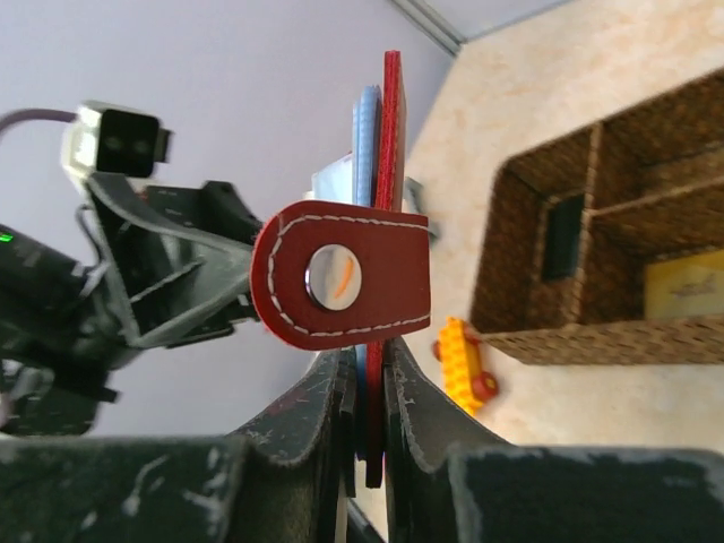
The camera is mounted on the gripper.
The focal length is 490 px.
<question>For this photo, is point (663, 315) or point (716, 32) closer to the camera?</question>
<answer>point (663, 315)</answer>
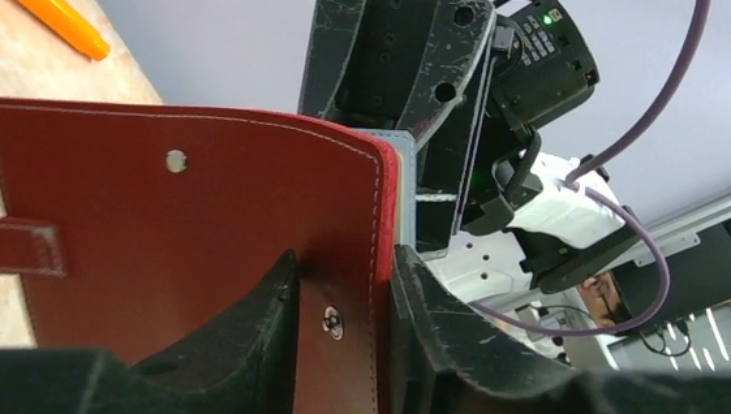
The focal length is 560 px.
<question>For this photo, is point (249, 81) or point (580, 182) closer to the camera?</question>
<answer>point (580, 182)</answer>
